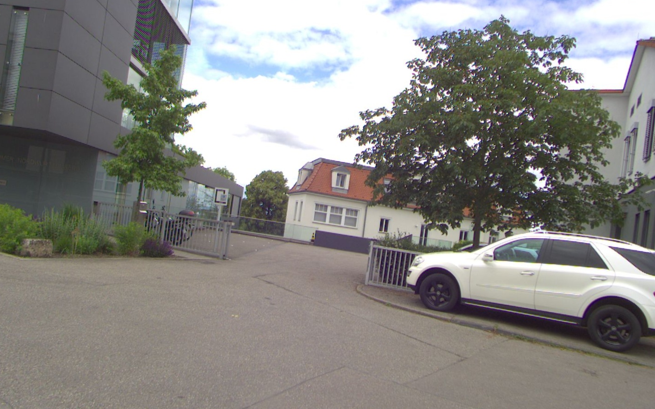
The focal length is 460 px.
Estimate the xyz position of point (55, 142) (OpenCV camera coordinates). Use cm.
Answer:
(-922, -202, 1509)

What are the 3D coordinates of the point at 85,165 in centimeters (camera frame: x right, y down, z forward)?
(-844, -132, 1553)

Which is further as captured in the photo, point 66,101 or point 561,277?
point 66,101

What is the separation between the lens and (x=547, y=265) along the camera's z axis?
8259mm

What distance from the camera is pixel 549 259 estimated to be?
8.33 metres

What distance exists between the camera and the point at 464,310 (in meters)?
9.64

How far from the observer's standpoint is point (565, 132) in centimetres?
1073

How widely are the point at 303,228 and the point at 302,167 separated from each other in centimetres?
759

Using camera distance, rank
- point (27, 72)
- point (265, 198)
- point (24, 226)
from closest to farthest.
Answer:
point (24, 226) < point (27, 72) < point (265, 198)

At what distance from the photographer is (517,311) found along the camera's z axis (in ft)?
27.4

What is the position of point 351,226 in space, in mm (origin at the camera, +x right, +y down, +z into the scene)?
(2044, 1883, 39852)

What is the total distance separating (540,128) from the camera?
35.2ft

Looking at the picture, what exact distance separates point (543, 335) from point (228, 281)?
5989mm

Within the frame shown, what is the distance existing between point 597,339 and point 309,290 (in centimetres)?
531

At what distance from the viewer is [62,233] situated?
10.8 metres

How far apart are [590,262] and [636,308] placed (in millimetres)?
961

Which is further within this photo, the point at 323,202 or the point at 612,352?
the point at 323,202

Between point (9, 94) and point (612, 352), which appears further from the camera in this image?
point (9, 94)

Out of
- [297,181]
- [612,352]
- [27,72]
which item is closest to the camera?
[612,352]

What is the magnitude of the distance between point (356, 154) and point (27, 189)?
37.6 ft

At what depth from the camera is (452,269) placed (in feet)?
29.4

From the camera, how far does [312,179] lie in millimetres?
39154

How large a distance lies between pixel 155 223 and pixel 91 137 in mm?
3412
